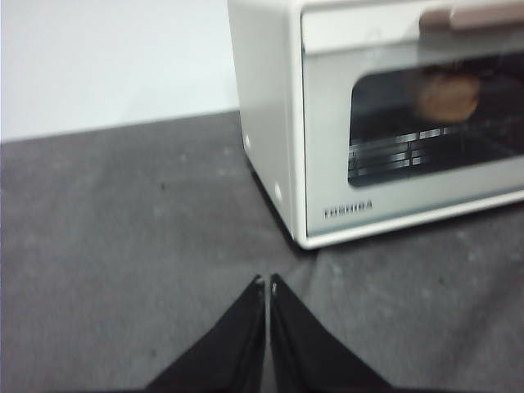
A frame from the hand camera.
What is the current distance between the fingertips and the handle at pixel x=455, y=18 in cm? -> 17.6cm
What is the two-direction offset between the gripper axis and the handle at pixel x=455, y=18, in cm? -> right by 10.2cm, then up by 9.2cm
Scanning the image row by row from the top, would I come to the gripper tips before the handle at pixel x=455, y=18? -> no
